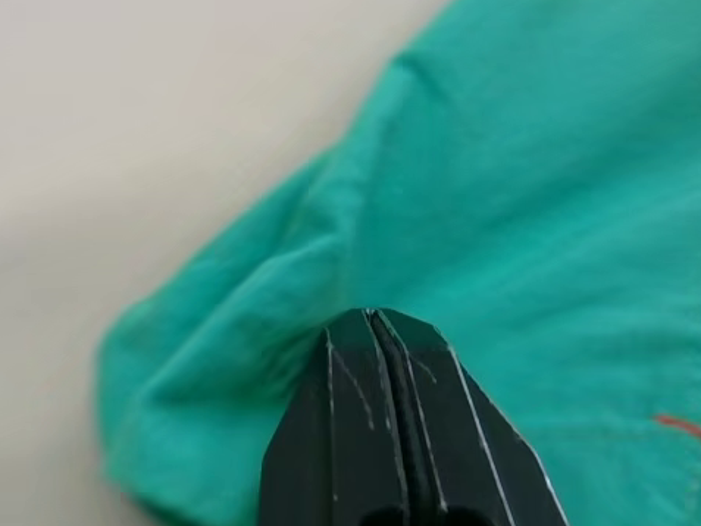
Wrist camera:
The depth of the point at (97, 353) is 0.090 metres.
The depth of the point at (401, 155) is 0.101 metres.
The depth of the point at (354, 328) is 0.076 metres.
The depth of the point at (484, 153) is 0.107 metres.
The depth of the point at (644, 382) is 0.096 metres.
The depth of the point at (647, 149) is 0.115 metres.
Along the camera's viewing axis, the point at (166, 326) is 0.086 metres out.
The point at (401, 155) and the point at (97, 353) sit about 0.060 metres from each other.
